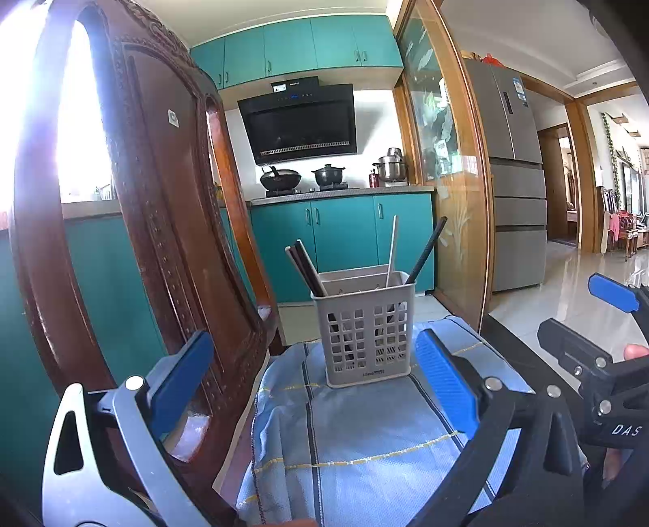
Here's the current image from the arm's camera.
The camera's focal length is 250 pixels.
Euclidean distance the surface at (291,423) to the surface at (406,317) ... 8.4 inches
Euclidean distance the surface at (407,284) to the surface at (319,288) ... 4.6 inches
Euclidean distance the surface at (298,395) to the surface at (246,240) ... 10.7 inches
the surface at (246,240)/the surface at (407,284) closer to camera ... the surface at (407,284)
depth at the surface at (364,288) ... 15.1 inches
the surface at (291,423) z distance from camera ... 10.8 inches
